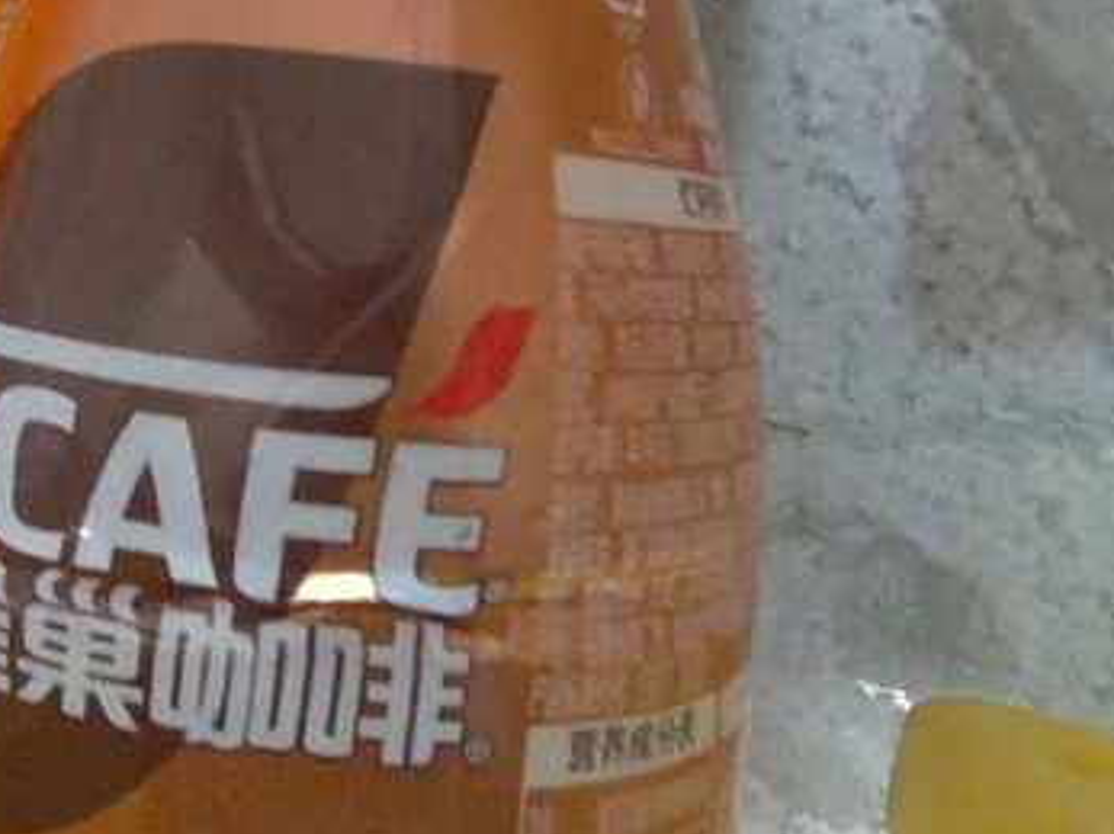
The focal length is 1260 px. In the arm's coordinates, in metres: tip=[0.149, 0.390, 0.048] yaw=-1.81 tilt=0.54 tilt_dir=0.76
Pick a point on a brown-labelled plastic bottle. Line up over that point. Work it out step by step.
Brown-labelled plastic bottle: at (335, 328)
Going straight down, the gripper lands at: (384, 770)
Gap right in the image ≈ 0.009 m, after correcting for the viewing angle (in raw pixels, the point is left of the landing spot)
Gap up in the image ≈ 0.038 m
Image right, in the arm's axes = (cos(yaw), sin(yaw)) = (cos(-1.81), sin(-1.81)) = (-0.237, -0.972)
Image up, in the arm's axes = (-sin(yaw), cos(yaw)) = (0.972, -0.237)
Move = gap right * image right + gap up * image up = 0.009 * (-0.237, -0.972) + 0.038 * (0.972, -0.237) = (0.035, -0.018) m
New position = tip + move = (0.149, 0.390) + (0.035, -0.018) = (0.184, 0.372) m
Distance to move = sqrt(0.035^2 + (-0.018)^2) = 0.039 m
Lined up to begin with (within 0.02 m)? 0.039 >= 0.02, so no
